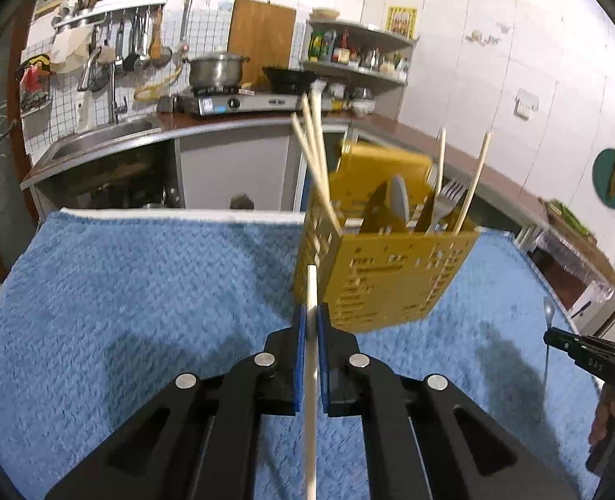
The distance separating the pot at 216,69 and the grey spoon at 400,204 is roughly 40.4 inches.
The distance separating the spot at 347,453 and the fork at 447,202 is roughly 10.1 inches.
The distance separating the spot at 397,156 and the blue towel at 147,300 is roughly 11.5 inches.
The distance separating the spot at 435,134 and the yellow perforated utensil holder at 383,271 is roughly 64.7 inches.
